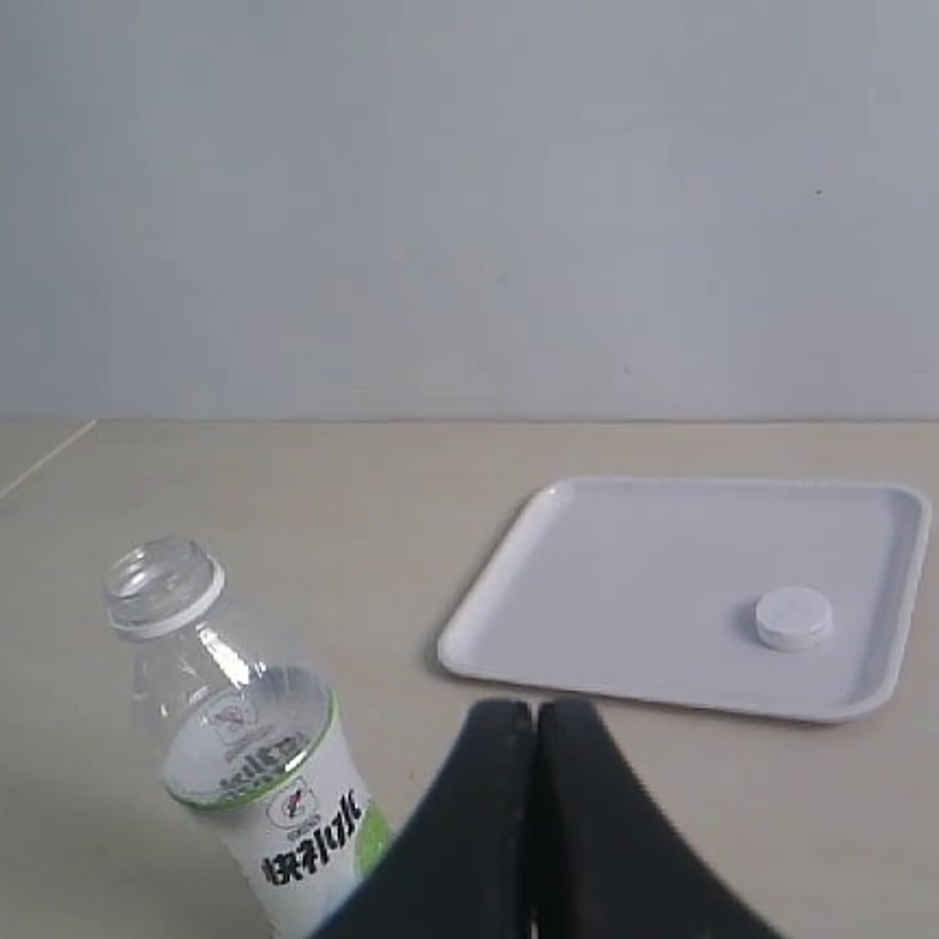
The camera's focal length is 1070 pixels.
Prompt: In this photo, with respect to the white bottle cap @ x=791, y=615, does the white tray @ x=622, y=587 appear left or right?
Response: left

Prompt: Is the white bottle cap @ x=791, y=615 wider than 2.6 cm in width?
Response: yes

